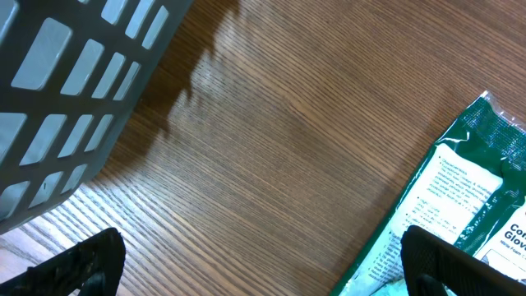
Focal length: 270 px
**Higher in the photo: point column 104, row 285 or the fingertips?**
The fingertips.

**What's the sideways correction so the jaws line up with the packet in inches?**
Right by 5.8 in.

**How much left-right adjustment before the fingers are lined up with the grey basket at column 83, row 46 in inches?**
Left by 3.3 in.

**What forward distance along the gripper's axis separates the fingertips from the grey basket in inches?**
About 2.4 in.

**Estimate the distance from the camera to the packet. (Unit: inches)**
About 7.7 in.

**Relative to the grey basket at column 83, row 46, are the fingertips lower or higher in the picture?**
Lower.

